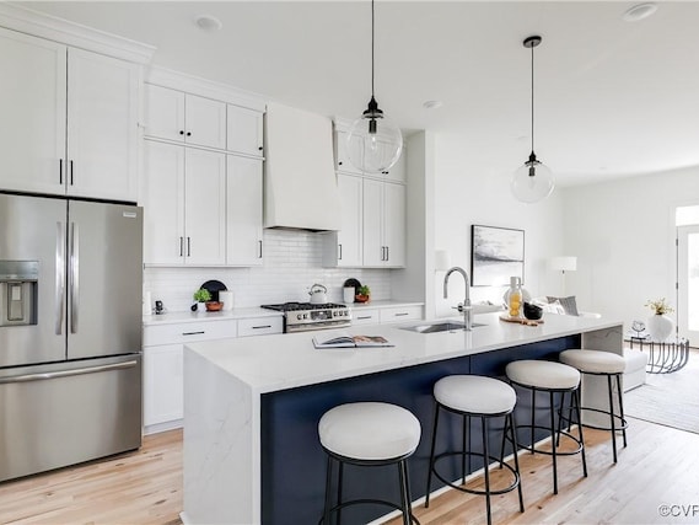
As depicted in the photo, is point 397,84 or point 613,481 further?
point 397,84

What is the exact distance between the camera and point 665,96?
376cm

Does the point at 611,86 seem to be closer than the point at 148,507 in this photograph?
No

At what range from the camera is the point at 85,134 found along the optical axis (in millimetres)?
2722

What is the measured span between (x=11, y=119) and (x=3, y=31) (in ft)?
1.77

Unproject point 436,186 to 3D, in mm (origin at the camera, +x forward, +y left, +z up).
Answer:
(5843, -1248, 1094)

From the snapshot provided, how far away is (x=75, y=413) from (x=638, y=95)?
5164mm

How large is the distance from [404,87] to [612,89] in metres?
1.83

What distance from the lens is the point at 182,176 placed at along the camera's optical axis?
3.39 m

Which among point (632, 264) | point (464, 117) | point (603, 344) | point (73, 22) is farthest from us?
point (632, 264)

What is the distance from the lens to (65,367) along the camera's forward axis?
251cm

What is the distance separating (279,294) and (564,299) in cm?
460

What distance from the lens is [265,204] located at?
3.88 m

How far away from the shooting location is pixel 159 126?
3.28m

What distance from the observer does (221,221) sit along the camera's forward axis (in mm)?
3600

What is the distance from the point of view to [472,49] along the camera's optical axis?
294 centimetres

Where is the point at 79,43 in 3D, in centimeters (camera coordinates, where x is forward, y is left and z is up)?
(268, 181, 146)

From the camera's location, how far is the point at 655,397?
13.1 feet

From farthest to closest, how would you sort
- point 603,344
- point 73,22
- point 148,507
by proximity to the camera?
1. point 603,344
2. point 73,22
3. point 148,507

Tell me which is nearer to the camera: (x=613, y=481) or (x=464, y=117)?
(x=613, y=481)

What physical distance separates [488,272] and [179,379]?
5.04 m

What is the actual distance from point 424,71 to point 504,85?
2.54ft

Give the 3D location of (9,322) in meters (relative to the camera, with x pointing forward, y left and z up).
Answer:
(2.35, 2.01, -0.36)
